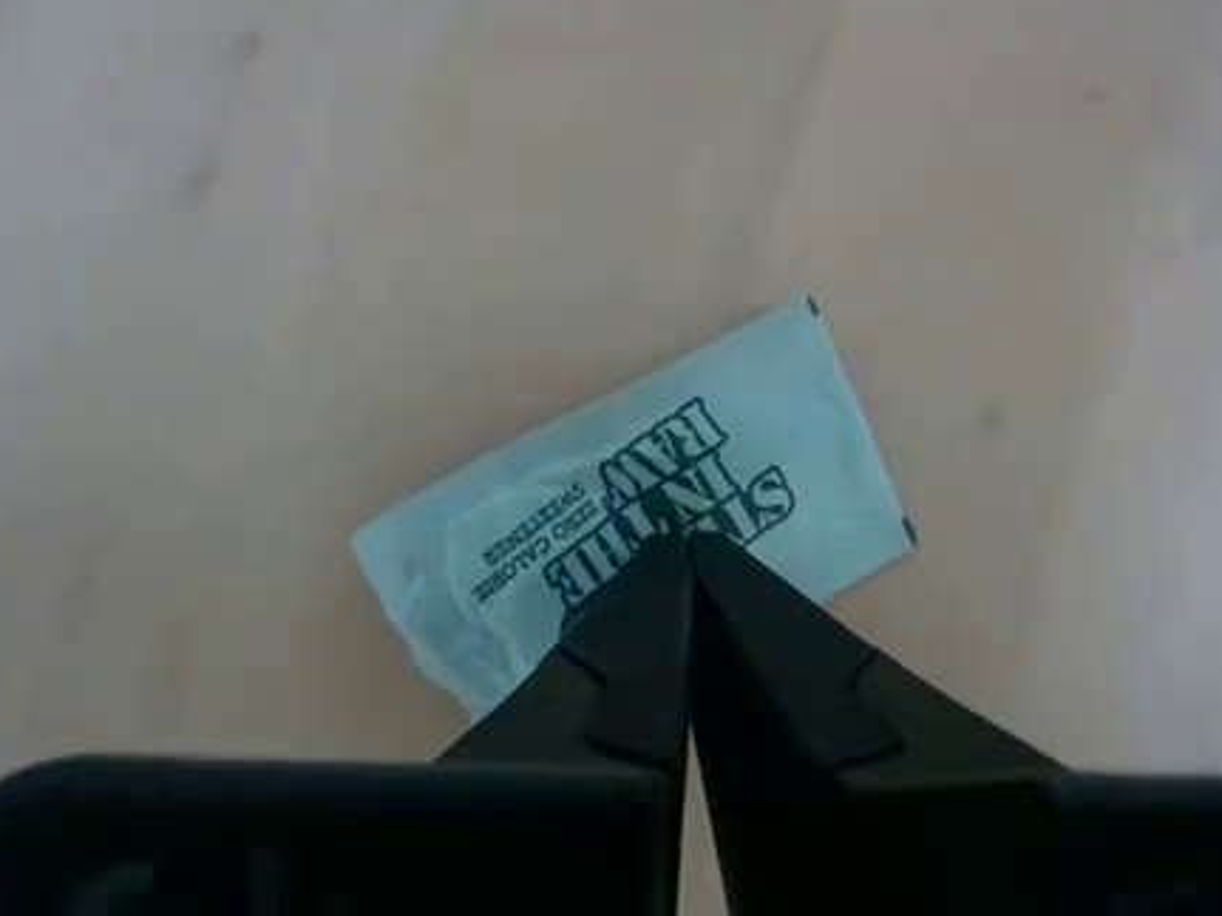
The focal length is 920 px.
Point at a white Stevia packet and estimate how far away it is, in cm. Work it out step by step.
Position in the image: (727, 449)
Opposite edges: (413, 649), (866, 422)
Size in the image = sqrt((866 - 413)**2 + (649 - 422)**2) = 507 px
Actual size ~ 6.2 cm
Depth = focal length * actual size / size in the image = 920 * 6.2 / 507 = 11.3 cm
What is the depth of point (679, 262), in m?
0.113
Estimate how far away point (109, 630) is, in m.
0.101
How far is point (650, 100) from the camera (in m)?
0.114
